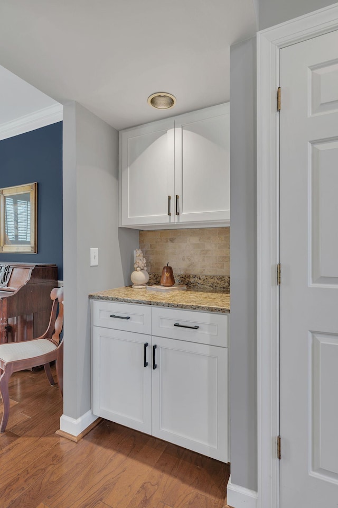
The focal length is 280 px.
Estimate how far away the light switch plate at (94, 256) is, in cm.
194.5
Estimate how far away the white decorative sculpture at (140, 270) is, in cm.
220.7
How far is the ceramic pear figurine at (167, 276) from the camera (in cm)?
211.9
